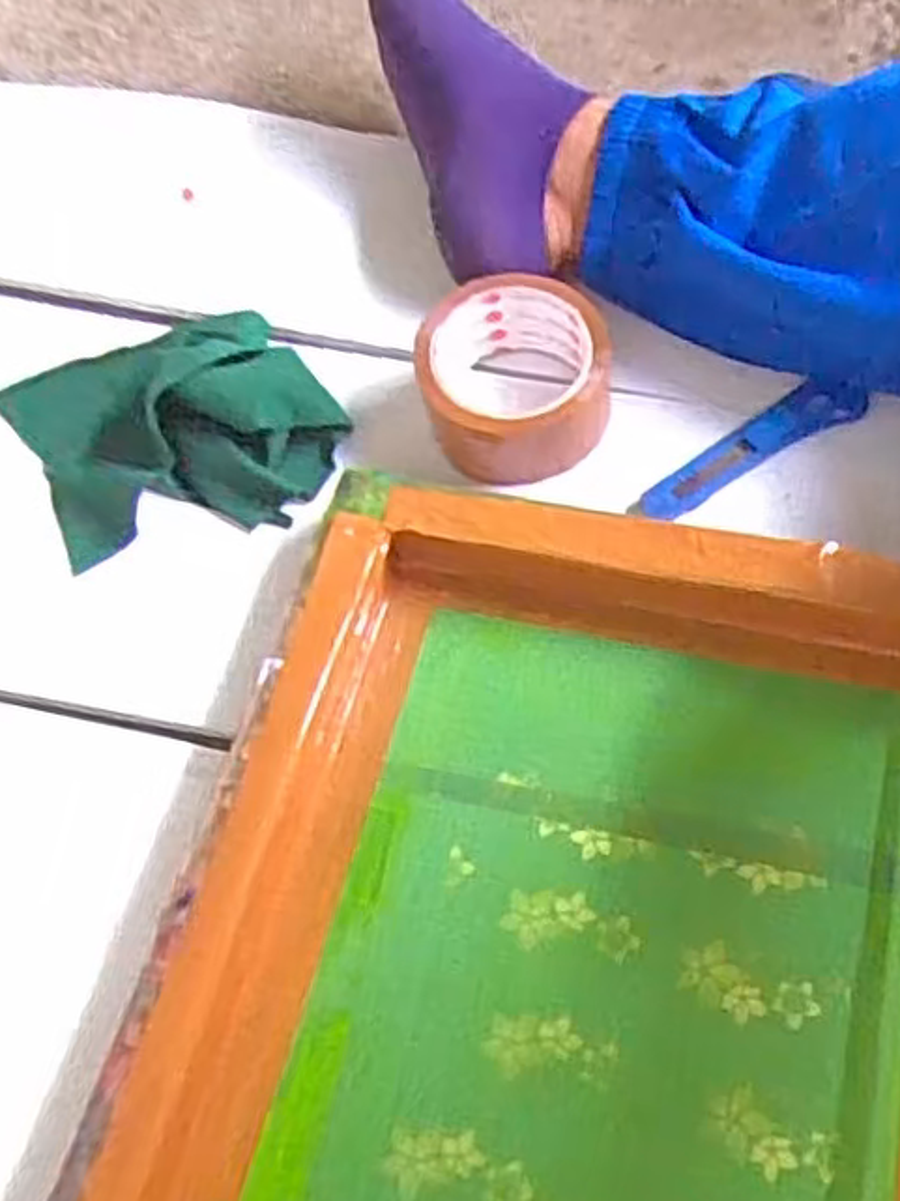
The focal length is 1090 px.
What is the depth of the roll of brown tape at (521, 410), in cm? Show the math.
Edges: (511, 273), (511, 486)
True size ~ 11.1 cm
Size in the image = 486 - 273 = 213 px
Distance = focal length * true size / size in the image = 1090 * 11.1 / 213 = 56.8 cm
